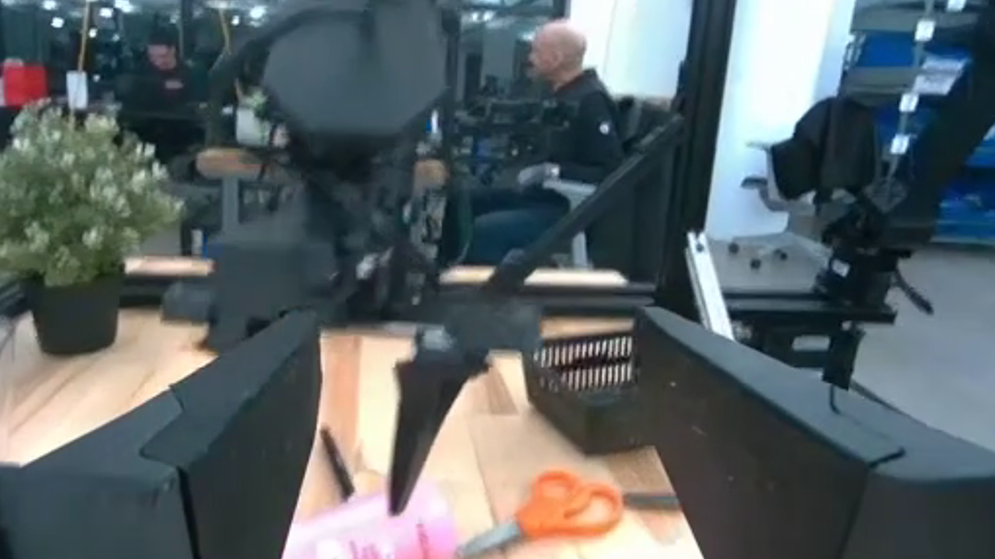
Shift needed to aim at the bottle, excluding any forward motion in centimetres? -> left 4.8, then down 19.4
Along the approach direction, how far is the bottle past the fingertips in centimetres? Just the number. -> 14.0
